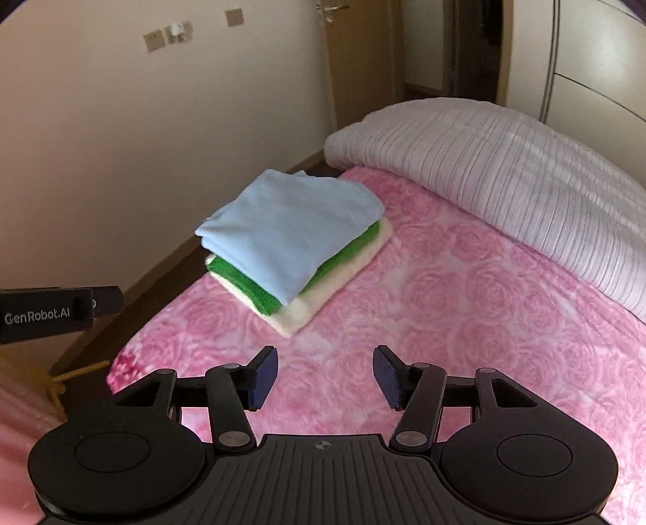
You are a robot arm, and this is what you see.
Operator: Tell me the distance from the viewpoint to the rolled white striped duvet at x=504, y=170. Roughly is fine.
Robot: Maybe 59 cm.
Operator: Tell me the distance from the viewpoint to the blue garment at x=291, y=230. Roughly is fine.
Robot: Maybe 49 cm.
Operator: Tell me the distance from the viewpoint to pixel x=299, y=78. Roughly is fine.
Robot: Maybe 144 cm.
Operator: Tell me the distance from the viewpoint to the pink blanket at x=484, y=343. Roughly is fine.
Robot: Maybe 48 cm.
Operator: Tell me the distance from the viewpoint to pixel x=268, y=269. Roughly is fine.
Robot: Maybe 45 cm.
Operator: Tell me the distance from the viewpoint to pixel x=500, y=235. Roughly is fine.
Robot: Maybe 63 cm.
